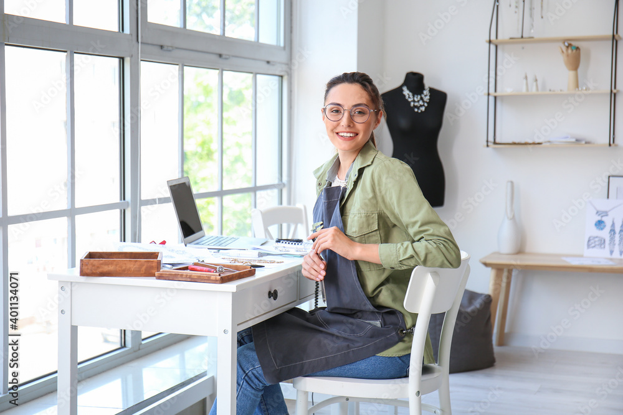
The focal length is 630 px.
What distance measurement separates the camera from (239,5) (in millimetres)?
3236

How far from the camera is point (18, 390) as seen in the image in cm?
202

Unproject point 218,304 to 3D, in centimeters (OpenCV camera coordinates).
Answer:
(-22, 24, 153)

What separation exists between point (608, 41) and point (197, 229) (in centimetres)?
273

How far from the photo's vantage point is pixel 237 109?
3.24 meters

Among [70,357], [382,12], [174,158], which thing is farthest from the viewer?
[382,12]

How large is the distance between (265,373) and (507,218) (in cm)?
252

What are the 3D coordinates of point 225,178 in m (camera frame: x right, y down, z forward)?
(-0.43, -0.15, 3.15)

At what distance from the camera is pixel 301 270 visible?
6.36 ft

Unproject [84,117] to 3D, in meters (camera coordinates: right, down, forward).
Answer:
(-0.82, -0.32, 2.28)

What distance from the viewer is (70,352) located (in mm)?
1648

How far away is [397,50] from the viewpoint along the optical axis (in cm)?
407

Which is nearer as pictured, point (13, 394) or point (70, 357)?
point (70, 357)

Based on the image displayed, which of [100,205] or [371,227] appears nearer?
[371,227]

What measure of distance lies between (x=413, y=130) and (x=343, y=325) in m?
2.25

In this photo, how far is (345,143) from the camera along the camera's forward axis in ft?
5.95

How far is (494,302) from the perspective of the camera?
3670 mm

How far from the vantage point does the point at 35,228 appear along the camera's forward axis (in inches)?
81.7

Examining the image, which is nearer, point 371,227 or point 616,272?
point 371,227

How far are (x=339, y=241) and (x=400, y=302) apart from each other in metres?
0.26

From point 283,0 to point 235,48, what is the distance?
0.66 m

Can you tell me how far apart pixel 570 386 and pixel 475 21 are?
2206 millimetres

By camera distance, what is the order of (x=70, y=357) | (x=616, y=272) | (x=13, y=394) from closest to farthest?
(x=70, y=357)
(x=13, y=394)
(x=616, y=272)
